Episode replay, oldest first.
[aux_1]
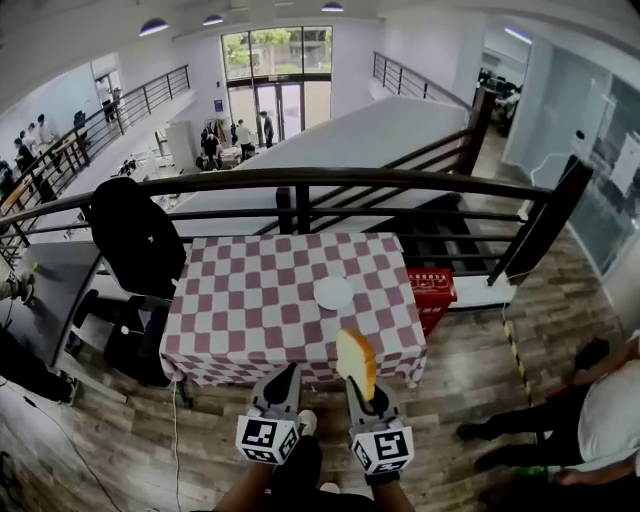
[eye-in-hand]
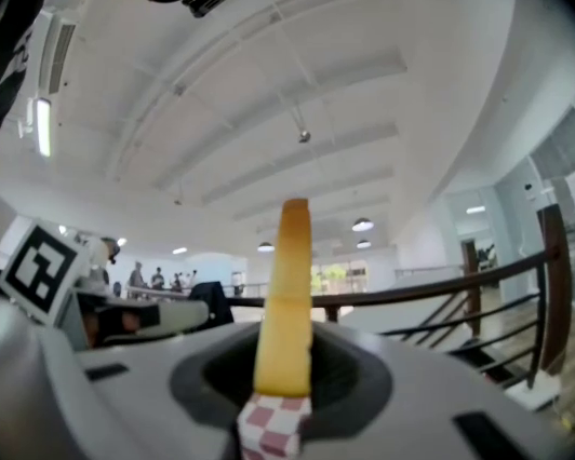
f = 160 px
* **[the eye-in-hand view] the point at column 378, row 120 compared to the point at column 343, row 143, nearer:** the point at column 378, row 120
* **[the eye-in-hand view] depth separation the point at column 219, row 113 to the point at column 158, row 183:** 1.30 m
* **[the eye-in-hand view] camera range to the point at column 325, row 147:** 3.29 m
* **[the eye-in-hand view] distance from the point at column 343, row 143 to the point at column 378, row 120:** 0.83 m
